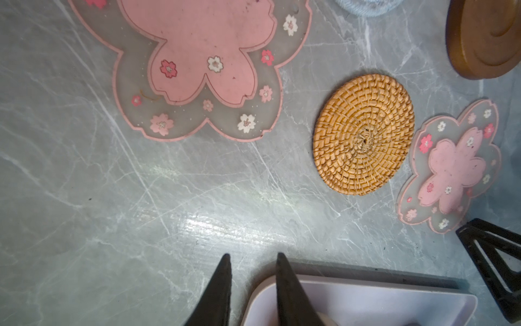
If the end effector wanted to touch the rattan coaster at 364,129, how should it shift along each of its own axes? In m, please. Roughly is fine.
0.10 m to the right, 0.04 m up, 0.10 m forward.
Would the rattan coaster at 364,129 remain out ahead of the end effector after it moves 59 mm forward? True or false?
True.
